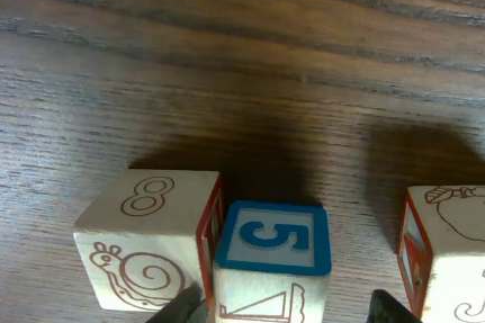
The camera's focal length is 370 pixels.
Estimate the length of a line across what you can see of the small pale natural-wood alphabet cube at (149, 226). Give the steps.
Actual size ≈ 3.9 cm
Edges: (149, 170), (149, 310)
Size in pixels = 310 − 170 = 140 px
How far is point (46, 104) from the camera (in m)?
0.103
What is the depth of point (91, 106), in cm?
10.2
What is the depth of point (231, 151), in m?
0.107
